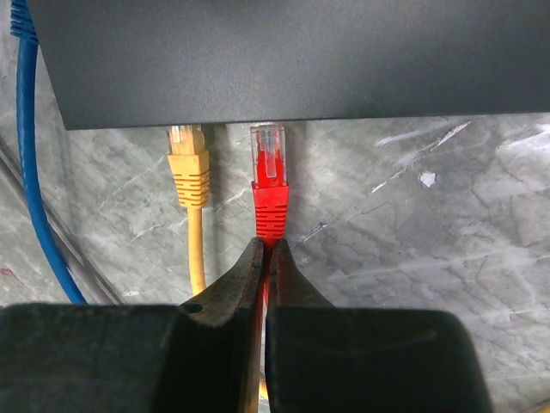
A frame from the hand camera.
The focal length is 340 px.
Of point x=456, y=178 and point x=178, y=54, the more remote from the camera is point x=456, y=178.
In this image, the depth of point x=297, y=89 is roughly 9.7 cm.
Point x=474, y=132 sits 11.5 cm from the camera.
